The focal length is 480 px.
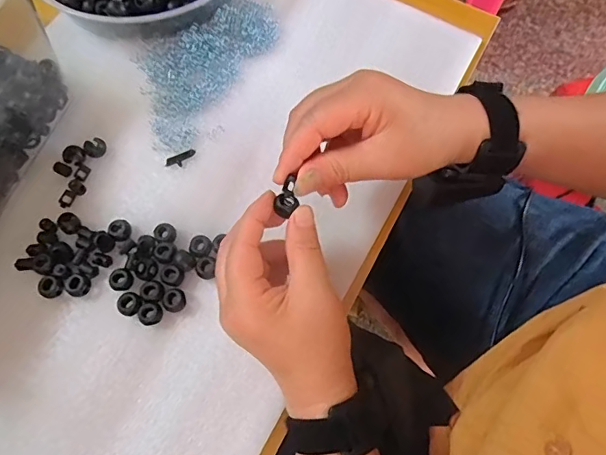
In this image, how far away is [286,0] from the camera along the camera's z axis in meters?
0.463

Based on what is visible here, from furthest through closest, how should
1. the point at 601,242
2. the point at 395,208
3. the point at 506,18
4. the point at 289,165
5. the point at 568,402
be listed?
the point at 506,18, the point at 601,242, the point at 395,208, the point at 289,165, the point at 568,402

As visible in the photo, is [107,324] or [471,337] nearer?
[107,324]

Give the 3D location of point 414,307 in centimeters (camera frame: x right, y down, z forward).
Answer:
(11.7, 8.3, 49.8)

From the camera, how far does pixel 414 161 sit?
315 millimetres

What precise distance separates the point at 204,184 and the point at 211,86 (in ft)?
0.309

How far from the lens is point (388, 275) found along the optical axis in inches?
19.98

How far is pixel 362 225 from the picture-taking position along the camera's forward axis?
1.280ft

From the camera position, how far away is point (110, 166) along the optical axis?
16.06 inches

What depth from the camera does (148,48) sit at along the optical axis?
17.41 inches

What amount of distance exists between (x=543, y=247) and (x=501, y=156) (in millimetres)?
141

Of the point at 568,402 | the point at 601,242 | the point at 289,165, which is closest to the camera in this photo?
the point at 568,402

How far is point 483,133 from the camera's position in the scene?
32.1 centimetres

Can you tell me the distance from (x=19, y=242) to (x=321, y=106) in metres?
0.268

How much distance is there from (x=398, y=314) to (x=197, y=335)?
0.789ft

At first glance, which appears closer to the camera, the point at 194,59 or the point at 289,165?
the point at 289,165

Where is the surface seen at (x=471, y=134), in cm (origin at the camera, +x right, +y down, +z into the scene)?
(11.3, -6.2, 31.9)

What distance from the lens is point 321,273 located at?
308 millimetres

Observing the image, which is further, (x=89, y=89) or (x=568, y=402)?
(x=89, y=89)

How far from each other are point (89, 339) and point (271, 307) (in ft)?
0.529

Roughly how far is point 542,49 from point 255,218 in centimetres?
96.4

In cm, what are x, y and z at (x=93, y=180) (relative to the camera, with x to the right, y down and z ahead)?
(-17.7, -4.0, 40.3)

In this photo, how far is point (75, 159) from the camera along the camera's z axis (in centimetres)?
40.4
